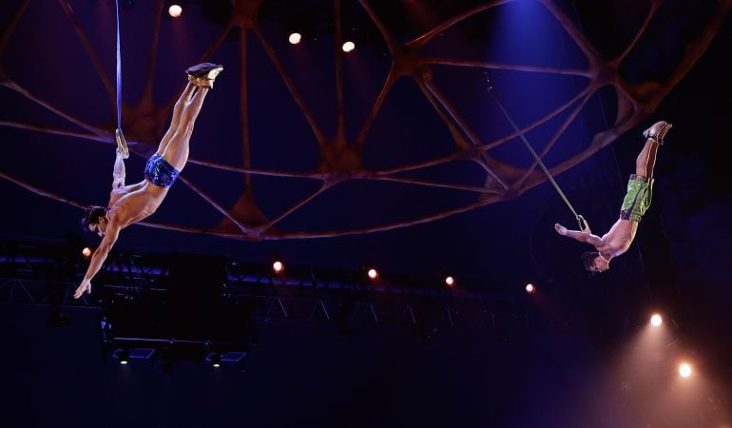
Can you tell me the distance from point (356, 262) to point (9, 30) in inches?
342

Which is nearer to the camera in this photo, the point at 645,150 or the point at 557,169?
the point at 645,150

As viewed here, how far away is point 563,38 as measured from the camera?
1500 cm

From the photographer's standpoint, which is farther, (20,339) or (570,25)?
(20,339)

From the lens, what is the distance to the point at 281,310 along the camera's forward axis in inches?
613

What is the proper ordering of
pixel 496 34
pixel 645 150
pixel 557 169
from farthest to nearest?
pixel 496 34 > pixel 557 169 > pixel 645 150

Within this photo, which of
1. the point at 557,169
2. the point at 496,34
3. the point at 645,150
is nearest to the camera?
the point at 645,150

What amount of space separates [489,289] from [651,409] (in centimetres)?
466

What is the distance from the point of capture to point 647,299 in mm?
15633

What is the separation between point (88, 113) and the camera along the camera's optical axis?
13930 mm

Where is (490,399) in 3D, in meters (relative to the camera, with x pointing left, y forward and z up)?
(-2.71, 17.05, -4.06)

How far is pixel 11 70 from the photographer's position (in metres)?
13.4

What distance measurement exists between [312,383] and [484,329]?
431 cm

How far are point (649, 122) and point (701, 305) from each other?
12.3 feet

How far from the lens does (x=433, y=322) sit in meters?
15.6

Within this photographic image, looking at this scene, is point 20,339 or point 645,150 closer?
point 645,150

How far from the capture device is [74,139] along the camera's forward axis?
13.6 meters

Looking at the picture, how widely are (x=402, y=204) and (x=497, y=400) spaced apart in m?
4.86

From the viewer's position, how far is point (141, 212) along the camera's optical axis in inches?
359

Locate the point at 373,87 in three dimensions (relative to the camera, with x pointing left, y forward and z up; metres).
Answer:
(-0.14, 15.12, 2.46)

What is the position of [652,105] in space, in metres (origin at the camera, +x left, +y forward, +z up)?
(-4.19, 11.41, 1.59)

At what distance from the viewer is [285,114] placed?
14.9 meters

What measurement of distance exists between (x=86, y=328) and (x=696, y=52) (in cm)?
1125
